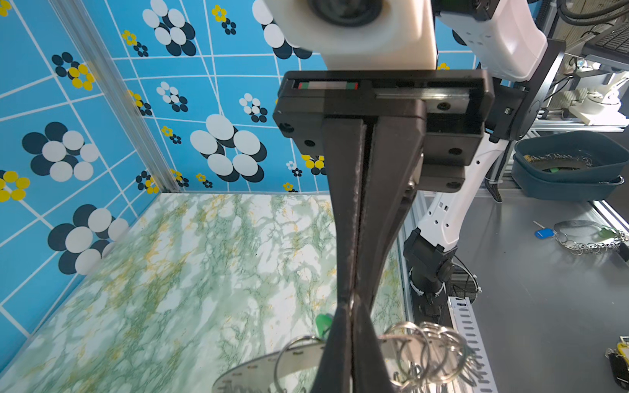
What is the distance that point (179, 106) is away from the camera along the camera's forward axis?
73.2 cm

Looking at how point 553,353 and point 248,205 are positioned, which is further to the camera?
point 248,205

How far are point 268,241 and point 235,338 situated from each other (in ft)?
0.701

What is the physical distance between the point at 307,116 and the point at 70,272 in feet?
2.551

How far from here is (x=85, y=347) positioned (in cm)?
55.5

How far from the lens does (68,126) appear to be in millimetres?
623

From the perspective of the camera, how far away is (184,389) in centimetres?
48.4

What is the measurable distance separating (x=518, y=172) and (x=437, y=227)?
46.9cm

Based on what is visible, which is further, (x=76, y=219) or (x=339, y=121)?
(x=76, y=219)

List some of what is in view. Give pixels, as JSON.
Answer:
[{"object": "large flat grey metal ring", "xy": [261, 374]}]

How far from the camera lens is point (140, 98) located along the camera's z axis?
0.733 meters

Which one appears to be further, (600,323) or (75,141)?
(75,141)

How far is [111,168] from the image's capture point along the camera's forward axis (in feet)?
2.378

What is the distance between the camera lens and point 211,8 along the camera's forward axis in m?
0.566

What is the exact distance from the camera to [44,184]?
59.4cm

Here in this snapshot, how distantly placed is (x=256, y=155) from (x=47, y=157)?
0.425 m

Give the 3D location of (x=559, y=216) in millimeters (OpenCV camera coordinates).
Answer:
(662, 53, 621)

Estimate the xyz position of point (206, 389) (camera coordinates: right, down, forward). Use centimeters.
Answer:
(-17.1, 29.4, 47.8)
